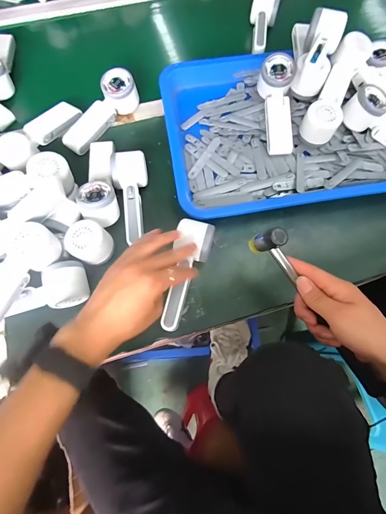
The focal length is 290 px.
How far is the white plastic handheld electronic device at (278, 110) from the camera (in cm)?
51.7
